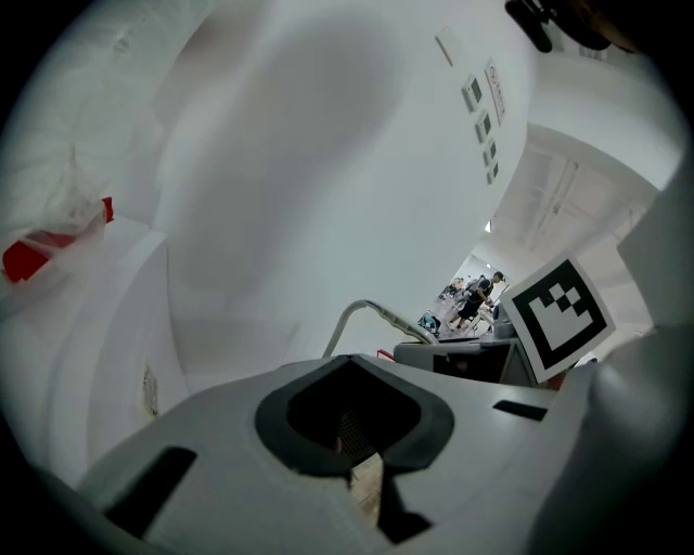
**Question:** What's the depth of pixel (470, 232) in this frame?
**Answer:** About 712 mm.

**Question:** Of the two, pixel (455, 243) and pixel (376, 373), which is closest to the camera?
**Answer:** Pixel (376, 373).

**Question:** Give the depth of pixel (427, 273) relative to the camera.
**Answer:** About 686 mm.

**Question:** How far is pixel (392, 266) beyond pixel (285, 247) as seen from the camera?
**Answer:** About 217 mm.

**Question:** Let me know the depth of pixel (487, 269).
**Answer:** About 4927 mm.

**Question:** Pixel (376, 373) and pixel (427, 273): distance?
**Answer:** About 700 mm.

